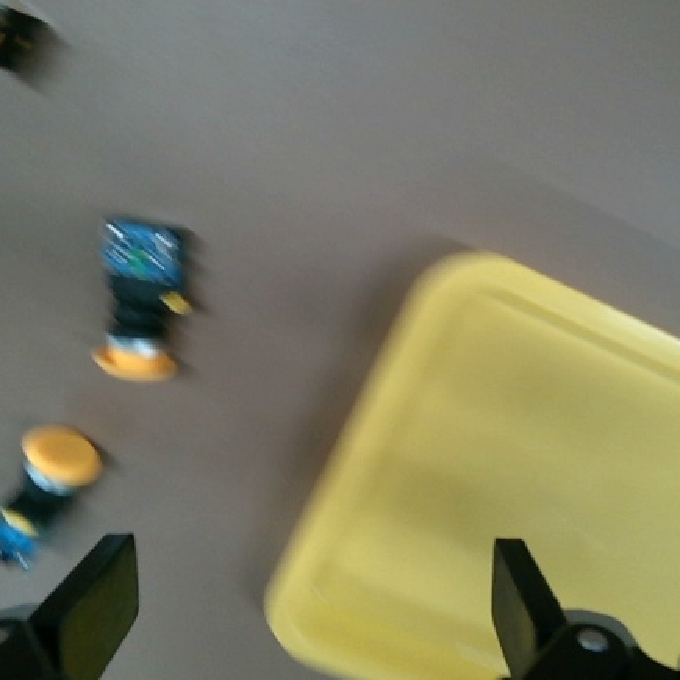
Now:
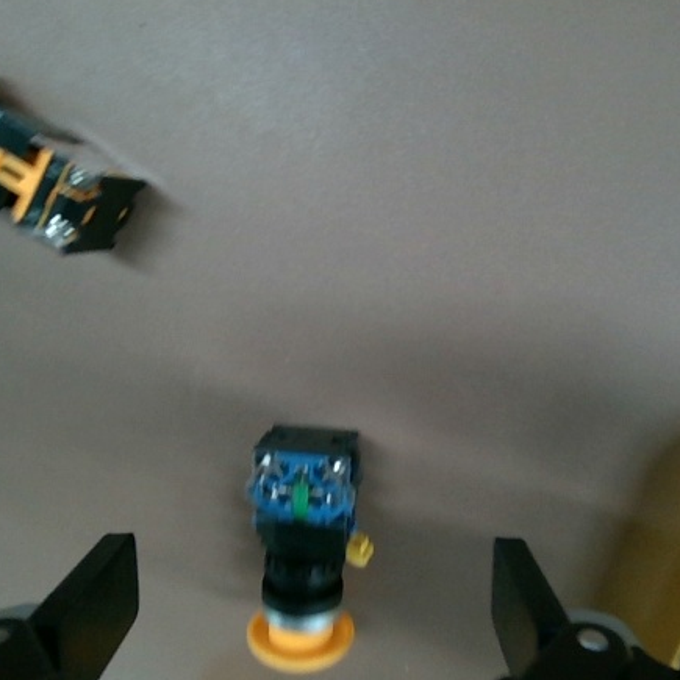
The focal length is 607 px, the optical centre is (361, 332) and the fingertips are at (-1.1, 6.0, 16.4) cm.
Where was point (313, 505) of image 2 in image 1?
[149, 266]
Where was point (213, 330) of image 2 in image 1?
[89, 143]
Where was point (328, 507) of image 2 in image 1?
[160, 270]
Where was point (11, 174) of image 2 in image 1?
out of view
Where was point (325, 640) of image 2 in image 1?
[152, 365]
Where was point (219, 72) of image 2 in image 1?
out of view
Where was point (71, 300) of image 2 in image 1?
out of view
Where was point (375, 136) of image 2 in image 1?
[213, 14]
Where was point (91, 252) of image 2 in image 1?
out of view
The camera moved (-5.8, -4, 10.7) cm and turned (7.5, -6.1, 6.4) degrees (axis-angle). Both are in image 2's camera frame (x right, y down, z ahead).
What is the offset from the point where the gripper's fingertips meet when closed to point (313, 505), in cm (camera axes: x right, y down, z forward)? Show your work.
Match in image 1: (149, 266)
Lens distortion: small
With the camera's turn undone = (149, 266) rotated by (-7.5, 6.1, -6.4) degrees = (218, 366)
Disparity in y = 366 − 505 = -139 px
Pixels from centre = 366 − 332 = 34 px
Depth = (focal length × move down − pixels from centre × move ahead) / disparity = (607 × (-4) − 34 × 10.7) / (-139) = (-2428 − 363.8) / (-139) = -2791.8 / (-139) = 20.1 cm
Right of the camera = (x − centre x) × depth / focal length = (313 − 361) × 20.1 / 607 = -1.6 cm
Down from the camera = (y − centre y) × depth / focal length = (505 − 332) × 20.1 / 607 = 5.7 cm
Offset = (right, down, depth) − fingertips = (-1.6, 5.7, 20.1) − (-1.1, 6.0, 16.4) = (-0.5, -0.3, 3.7) cm
Between the fingers? no
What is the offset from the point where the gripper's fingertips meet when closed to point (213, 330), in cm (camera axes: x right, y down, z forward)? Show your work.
Match in image 1: (89, 143)
Lens distortion: small
With the camera's turn undone = (89, 143) rotated by (-7.5, 6.1, -6.4) degrees = (156, 258)
Disparity in y = 258 − 330 = -72 px
Pixels from centre = 258 − 332 = -74 px
Depth = (focal length × move down − pixels from centre × move ahead) / disparity = (607 × (-4) − (-74) × 10.7) / (-72) = (-2428 − (-791.8)) / (-72) = -1636.2 / (-72) = 22.7 cm
Right of the camera = (x − centre x) × depth / focal length = (213 − 361) × 22.7 / 607 = -5.5 cm
Down from the camera = (y − centre y) × depth / focal length = (330 − 332) × 22.7 / 607 = -0.1 cm
Offset = (right, down, depth) − fingertips = (-5.5, -0.1, 22.7) − (-1.1, 6.0, 16.4) = (-4.4, -6.1, 6.3) cm
Between the fingers? no
